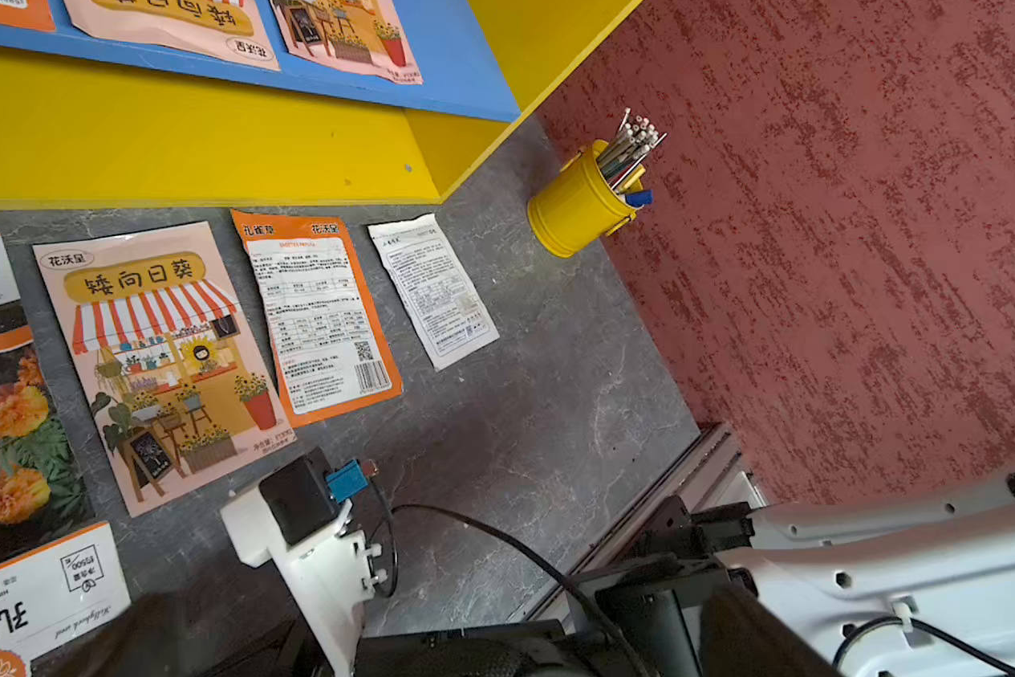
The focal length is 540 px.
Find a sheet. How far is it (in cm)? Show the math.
Pixel: (165, 349)
Edge pixels: (121, 235), (214, 479)
Apparent size = sqrt((214 - 121)^2 + (479 - 235)^2) = 261 px
Real size: about 17.2 cm
Depth = focal length * real size / apparent size = 540 * 17.2 / 261 = 35.6 cm
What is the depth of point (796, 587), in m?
0.225
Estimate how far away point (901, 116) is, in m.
0.607
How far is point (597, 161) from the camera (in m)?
0.637
